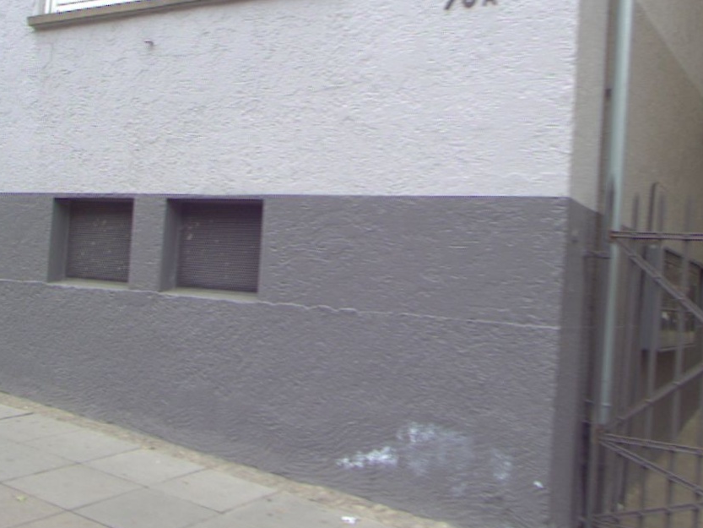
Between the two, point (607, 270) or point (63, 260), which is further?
point (63, 260)

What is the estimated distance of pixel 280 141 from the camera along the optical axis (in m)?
4.91

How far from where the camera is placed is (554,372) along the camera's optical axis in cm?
402

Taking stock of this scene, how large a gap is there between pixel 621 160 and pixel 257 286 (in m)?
2.22

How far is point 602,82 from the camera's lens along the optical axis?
14.6ft

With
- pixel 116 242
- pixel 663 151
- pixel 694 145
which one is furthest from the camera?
pixel 694 145

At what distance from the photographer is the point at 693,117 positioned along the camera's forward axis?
724 cm

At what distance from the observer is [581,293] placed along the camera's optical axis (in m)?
4.24

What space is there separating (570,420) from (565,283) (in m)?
0.70

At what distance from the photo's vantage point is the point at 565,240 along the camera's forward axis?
4.04 metres

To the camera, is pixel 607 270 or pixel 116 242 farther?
pixel 116 242

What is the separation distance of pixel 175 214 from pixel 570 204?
2568 mm

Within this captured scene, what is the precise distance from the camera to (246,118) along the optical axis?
5.06 m

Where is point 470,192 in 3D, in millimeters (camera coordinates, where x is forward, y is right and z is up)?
(4302, 617, 358)

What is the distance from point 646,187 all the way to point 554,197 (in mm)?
1856

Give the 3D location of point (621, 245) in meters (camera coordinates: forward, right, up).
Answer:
(4.29, 1.39, 0.09)

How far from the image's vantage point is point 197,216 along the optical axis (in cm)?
540

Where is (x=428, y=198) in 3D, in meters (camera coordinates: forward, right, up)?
(4.42, 0.41, 0.33)

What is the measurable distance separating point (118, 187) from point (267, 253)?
4.39ft

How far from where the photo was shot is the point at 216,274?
5.29m

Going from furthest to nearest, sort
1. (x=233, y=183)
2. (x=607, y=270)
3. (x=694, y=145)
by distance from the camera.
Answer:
(x=694, y=145) → (x=233, y=183) → (x=607, y=270)

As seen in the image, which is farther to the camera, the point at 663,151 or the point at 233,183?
the point at 663,151

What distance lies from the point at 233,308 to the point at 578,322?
6.68 feet
